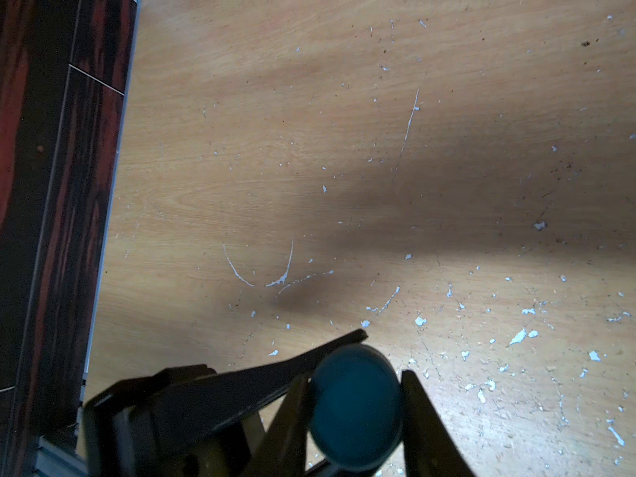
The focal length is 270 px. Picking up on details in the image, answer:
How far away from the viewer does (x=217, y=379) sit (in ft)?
0.337

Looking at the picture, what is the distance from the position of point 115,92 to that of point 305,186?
46.1 centimetres

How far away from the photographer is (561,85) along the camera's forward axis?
19.3 centimetres

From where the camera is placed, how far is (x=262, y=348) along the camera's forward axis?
29.3cm

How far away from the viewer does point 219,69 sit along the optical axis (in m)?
0.374

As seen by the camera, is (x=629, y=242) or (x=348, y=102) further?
(x=348, y=102)

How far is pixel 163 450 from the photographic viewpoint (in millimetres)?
94

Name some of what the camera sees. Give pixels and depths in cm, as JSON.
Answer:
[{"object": "blue lid", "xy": [355, 408], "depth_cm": 8.3}]

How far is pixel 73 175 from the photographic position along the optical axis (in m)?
0.480

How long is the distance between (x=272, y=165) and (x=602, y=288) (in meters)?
0.311

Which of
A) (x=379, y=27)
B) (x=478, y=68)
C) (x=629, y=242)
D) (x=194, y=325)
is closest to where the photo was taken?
(x=629, y=242)

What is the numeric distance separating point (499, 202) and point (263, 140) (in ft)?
0.842

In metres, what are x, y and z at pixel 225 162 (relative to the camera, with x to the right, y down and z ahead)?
(-0.113, -0.089, 0.348)

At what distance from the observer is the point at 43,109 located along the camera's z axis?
17.68 inches

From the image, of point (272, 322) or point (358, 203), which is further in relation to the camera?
point (272, 322)

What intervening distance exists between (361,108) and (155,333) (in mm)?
362

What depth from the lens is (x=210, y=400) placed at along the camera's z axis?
3.92 inches

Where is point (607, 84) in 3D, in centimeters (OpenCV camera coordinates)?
(21.9, -10.9, 17.9)
